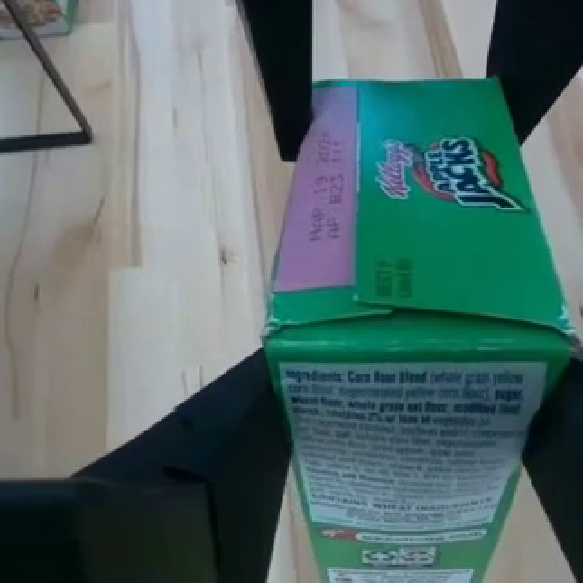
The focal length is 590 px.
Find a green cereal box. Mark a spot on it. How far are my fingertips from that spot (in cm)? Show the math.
Where the fingertips would meet: pixel (396, 366), depth ≈ 11.0 cm
Green cereal box: pixel (419, 333), depth ≈ 8.1 cm
Forward = object depth − fingertip depth = 8.1 − 11.0 = -2.9 cm
Right of the fingertips ≈ 0.1 cm
Down from the fingertips ≈ -0.9 cm
Distance = √(forward² + right² + down²) = √((-2.9)² + 0.1² + (-0.9)²) = 3.0 cm
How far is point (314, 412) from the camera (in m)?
0.090
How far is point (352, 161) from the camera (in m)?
0.106
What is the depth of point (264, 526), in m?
0.080
